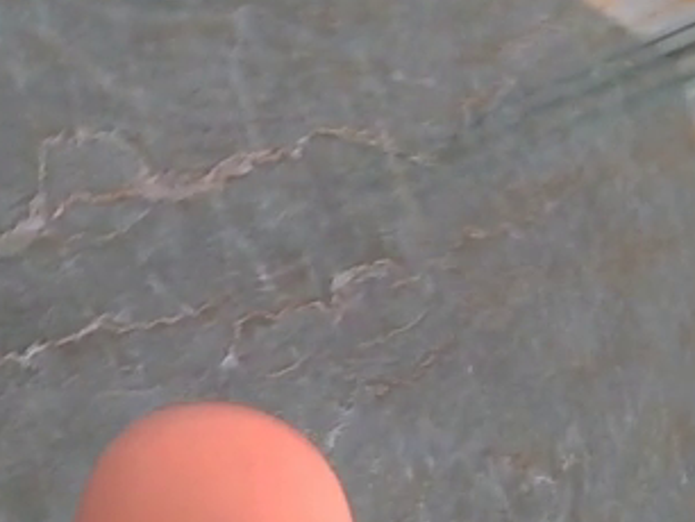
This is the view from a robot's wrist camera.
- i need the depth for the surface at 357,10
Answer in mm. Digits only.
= 295
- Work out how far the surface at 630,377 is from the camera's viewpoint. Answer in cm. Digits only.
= 41.1
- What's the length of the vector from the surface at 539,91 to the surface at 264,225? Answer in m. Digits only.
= 0.227
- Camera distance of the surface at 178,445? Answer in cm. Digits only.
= 5.9
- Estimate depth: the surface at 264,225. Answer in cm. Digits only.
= 22.1
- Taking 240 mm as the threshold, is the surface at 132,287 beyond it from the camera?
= no
